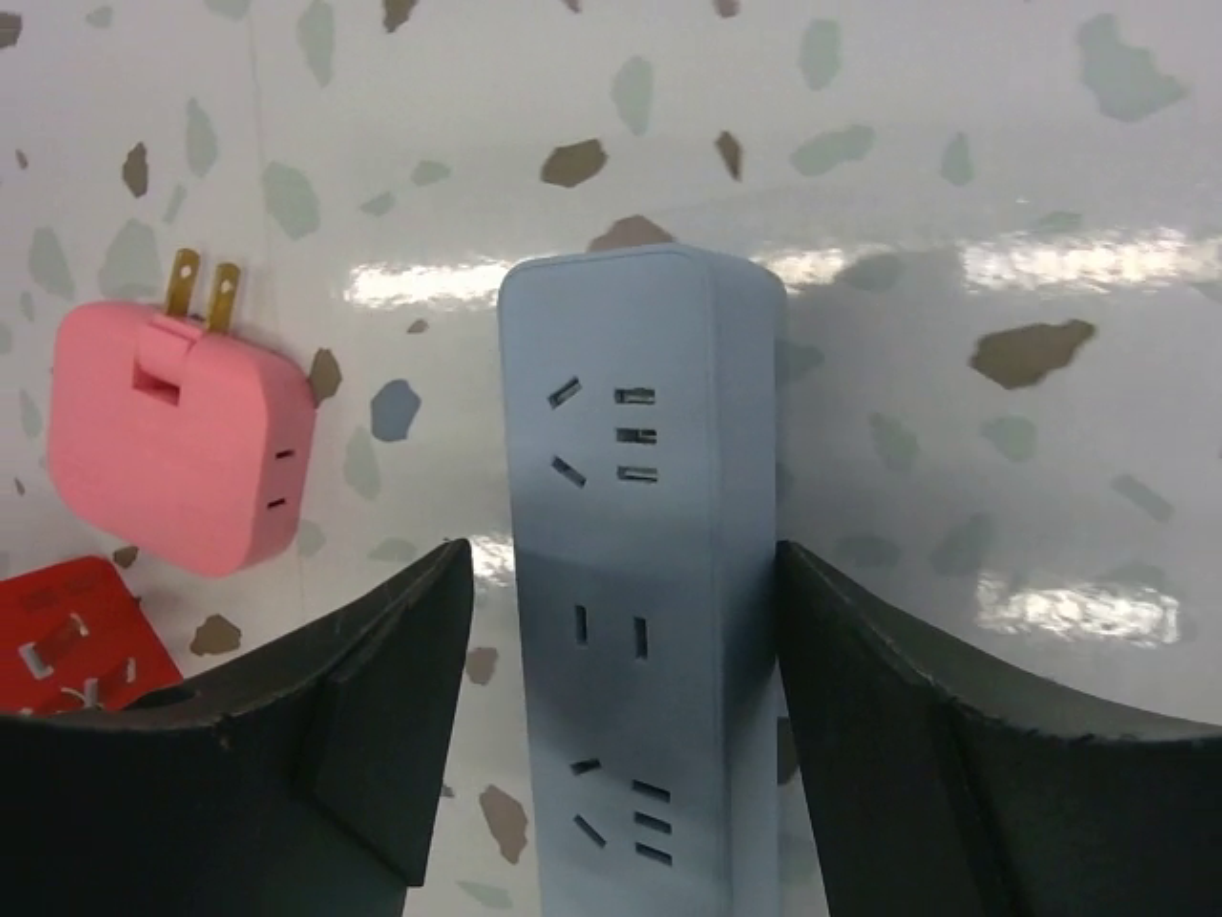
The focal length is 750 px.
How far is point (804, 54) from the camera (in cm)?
13.4
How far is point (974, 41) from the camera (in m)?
0.126
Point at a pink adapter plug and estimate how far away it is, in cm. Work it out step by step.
Position in the image: (182, 449)
Edges: (110, 302), (253, 563)
Size in the image = √((253 − 110)² + (563 − 302)²) = 298 px
Physical size ≈ 7.1 cm
Distance = focal length × physical size / size in the image = 750 × 7.1 / 298 = 17.9 cm
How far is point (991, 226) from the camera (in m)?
0.130
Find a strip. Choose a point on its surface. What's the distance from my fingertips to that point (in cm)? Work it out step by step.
Where the fingertips would meet: pixel (619, 560), depth ≈ 14.9 cm
Strip: pixel (640, 575), depth ≈ 12.3 cm
Forward = object depth − fingertip depth = 12.3 − 14.9 = -2.6 cm
Right of the fingertips ≈ 0.4 cm
Down from the fingertips ≈ -0.1 cm
Total distance = √(forward² + right² + down²) = √((-2.6)² + 0.4² + (-0.1)²) = 2.6 cm
